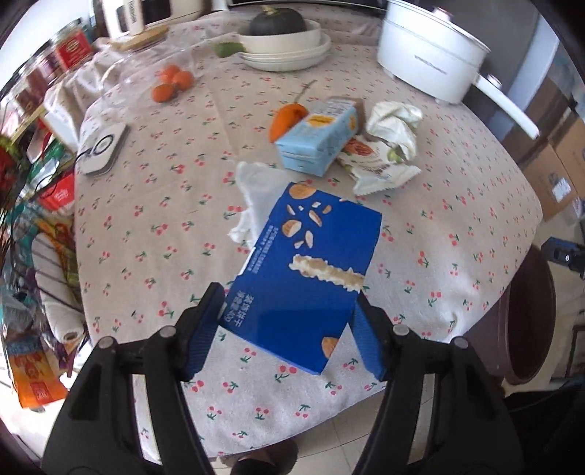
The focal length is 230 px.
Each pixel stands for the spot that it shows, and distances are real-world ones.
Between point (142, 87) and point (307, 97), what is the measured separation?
1.067ft

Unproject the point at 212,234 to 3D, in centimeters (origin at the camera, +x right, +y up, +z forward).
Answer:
(-6.4, -0.4, 19.8)

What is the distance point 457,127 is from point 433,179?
19.8 cm

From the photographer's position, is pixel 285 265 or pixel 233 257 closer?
pixel 285 265

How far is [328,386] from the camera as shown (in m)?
0.14

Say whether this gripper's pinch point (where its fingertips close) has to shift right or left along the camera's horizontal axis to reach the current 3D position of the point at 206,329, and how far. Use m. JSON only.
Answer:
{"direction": "left", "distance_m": 0.031}

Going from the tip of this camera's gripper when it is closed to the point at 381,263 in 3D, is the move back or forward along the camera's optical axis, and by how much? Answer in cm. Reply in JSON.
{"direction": "forward", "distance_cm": 5.8}

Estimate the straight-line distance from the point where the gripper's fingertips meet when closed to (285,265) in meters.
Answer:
0.03

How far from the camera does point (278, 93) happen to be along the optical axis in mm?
290

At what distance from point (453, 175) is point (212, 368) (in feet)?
1.11

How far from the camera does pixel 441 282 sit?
177 mm

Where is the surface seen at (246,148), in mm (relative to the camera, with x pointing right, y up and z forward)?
(-41, 93, 242)

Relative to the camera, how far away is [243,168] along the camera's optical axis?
0.457 feet

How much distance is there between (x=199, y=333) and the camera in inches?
3.03

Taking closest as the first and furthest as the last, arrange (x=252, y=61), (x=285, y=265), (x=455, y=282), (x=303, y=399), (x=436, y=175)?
(x=285, y=265), (x=303, y=399), (x=455, y=282), (x=436, y=175), (x=252, y=61)

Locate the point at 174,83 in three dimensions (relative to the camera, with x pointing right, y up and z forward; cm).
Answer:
(-17.9, 24.4, 28.4)

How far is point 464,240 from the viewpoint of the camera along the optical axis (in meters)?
0.18

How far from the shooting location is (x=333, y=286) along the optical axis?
99mm

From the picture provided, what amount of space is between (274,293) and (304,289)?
0.01 m

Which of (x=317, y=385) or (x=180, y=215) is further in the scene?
(x=180, y=215)

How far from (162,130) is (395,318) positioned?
0.35 metres

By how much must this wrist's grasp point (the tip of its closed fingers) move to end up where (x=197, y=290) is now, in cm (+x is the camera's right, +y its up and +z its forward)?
(-7.2, -1.6, 4.6)

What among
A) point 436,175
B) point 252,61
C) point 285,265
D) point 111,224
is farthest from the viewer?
point 252,61

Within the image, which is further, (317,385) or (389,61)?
(389,61)

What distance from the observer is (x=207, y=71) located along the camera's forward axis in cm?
32.2

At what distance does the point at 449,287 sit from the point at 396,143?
0.527 ft

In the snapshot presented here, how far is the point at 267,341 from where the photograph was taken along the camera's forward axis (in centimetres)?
9.1
